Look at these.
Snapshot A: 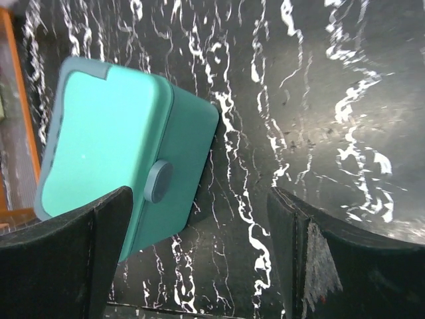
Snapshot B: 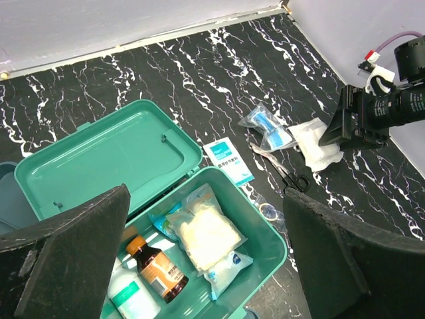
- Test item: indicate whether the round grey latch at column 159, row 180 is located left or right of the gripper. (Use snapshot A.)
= left
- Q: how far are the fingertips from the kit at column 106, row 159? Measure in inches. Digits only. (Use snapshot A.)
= 6.4
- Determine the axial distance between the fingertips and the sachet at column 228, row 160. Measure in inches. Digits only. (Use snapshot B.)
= 9.5
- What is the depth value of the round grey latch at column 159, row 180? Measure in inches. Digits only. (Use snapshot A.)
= 10.8
